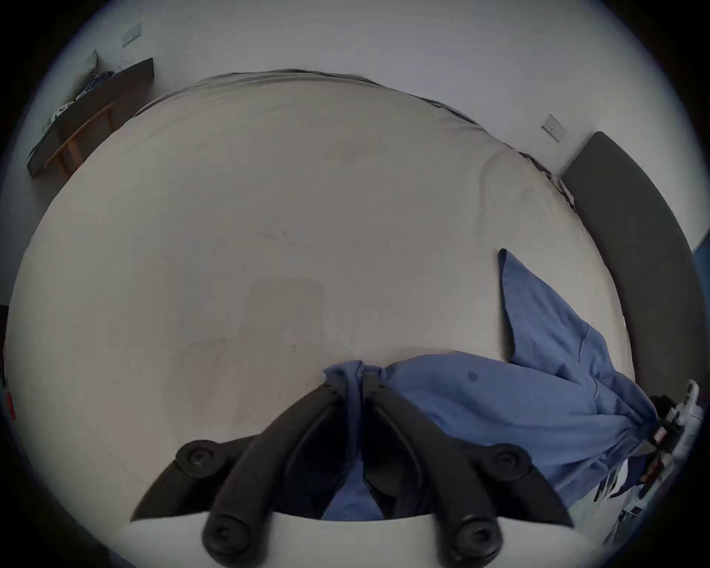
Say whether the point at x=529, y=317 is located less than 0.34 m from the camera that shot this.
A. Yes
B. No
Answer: A
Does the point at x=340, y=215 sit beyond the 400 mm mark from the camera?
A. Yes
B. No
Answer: B
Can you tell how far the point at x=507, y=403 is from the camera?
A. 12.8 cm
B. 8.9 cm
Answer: A
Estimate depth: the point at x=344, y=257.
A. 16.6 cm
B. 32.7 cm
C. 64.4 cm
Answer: A
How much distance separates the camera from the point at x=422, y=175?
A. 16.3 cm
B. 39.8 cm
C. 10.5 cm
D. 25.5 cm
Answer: D
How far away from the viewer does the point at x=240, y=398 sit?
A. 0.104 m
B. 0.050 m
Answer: A
